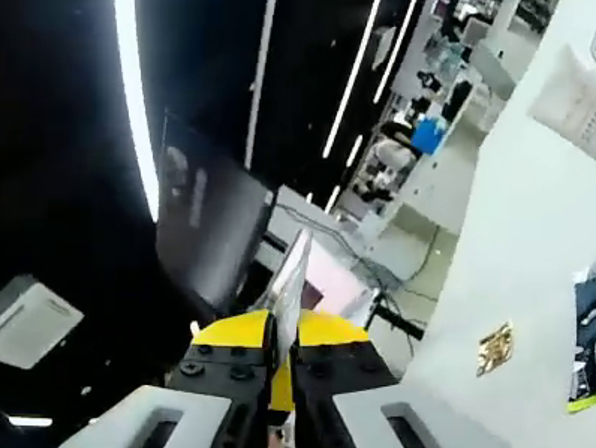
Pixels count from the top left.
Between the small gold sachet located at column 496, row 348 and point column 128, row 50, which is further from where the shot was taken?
point column 128, row 50
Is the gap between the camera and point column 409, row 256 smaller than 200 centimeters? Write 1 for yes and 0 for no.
0
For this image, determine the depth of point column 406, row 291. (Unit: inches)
144.7 inches
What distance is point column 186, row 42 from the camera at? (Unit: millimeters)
2125 millimeters
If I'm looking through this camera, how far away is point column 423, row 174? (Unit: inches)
108.4 inches
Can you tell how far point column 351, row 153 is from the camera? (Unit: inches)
245.8 inches
